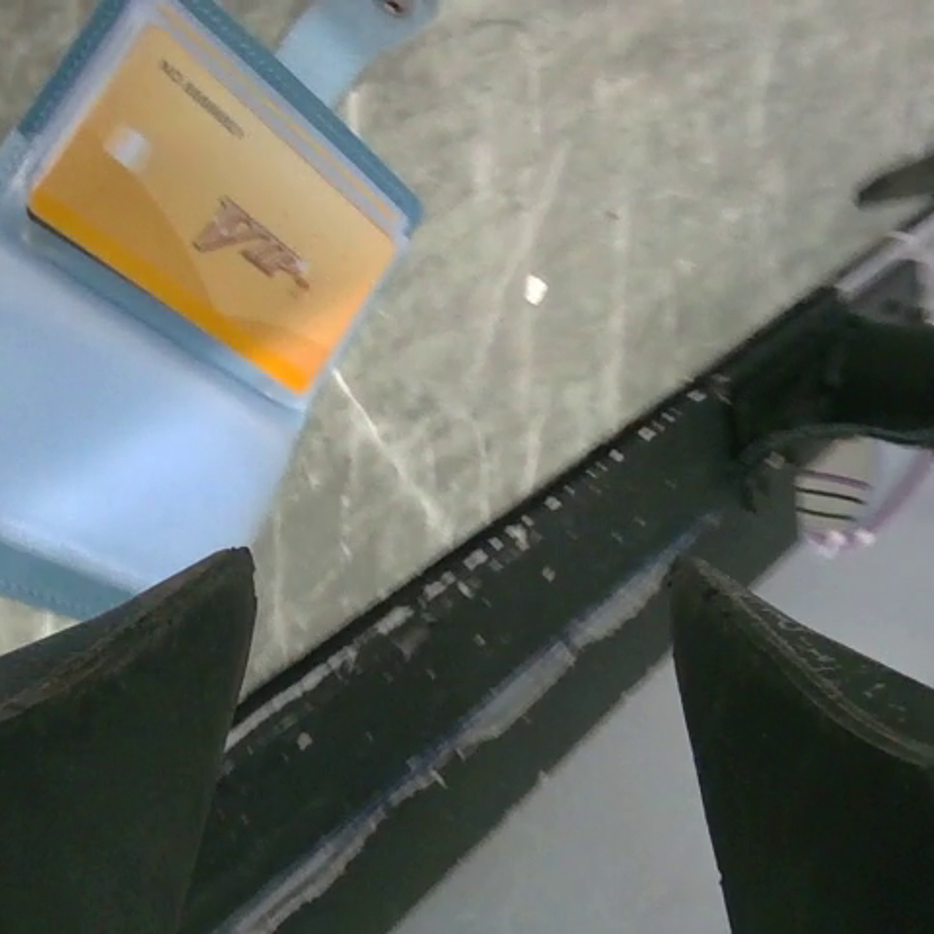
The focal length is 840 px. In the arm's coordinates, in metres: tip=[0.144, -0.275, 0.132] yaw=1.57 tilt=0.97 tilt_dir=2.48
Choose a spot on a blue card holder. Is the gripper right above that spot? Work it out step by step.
Blue card holder: at (51, 446)
Going straight down, the gripper lands at: (212, 482)
Gap right in the image ≈ -0.039 m
Gap up in the image ≈ 0.014 m
Image right, in the arm's axes = (cos(yaw), sin(yaw)) = (cos(1.57), sin(1.57)) = (0.001, 1.000)
Image up, in the arm's axes = (-sin(yaw), cos(yaw)) = (-1.000, 0.001)
Move = gap right × image right + gap up × image up = -0.039 × (0.001, 1.000) + 0.014 × (-1.000, 0.001) = (-0.014, -0.039) m
Target = tip + move = (0.144, -0.275) + (-0.014, -0.039) = (0.130, -0.314) m
Distance to move = √((-0.014)² + (-0.039)²) = 0.041 m
Lined up (within 0.02 m)? 0.041 ≥ 0.02, so no
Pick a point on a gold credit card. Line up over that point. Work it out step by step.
Gold credit card: at (183, 195)
Going straight down, the gripper lands at: (212, 482)
Gap right in the image ≈ -0.003 m
Gap up in the image ≈ 0.074 m
Image right, in the arm's axes = (cos(yaw), sin(yaw)) = (cos(1.57), sin(1.57)) = (0.001, 1.000)
Image up, in the arm's axes = (-sin(yaw), cos(yaw)) = (-1.000, 0.001)
Move = gap right × image right + gap up × image up = -0.003 × (0.001, 1.000) + 0.074 × (-1.000, 0.001) = (-0.074, -0.003) m
Target = tip + move = (0.144, -0.275) + (-0.074, -0.003) = (0.070, -0.278) m
Distance to move = √((-0.074)² + (-0.003)²) = 0.074 m
Lined up before the move (within 0.02 m)? 0.074 ≥ 0.02, so no
